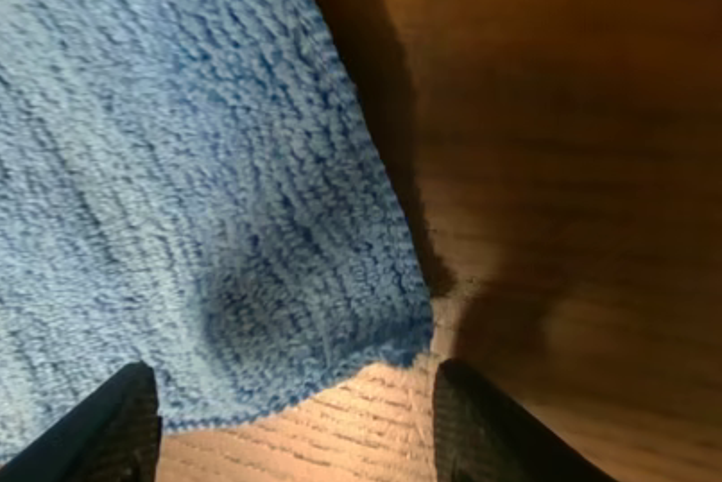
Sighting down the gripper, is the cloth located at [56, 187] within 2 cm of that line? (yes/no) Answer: No.
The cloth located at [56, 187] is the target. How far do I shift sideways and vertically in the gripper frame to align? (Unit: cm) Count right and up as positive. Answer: -4.6, 2.5
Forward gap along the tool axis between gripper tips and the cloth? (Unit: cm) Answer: 3.2
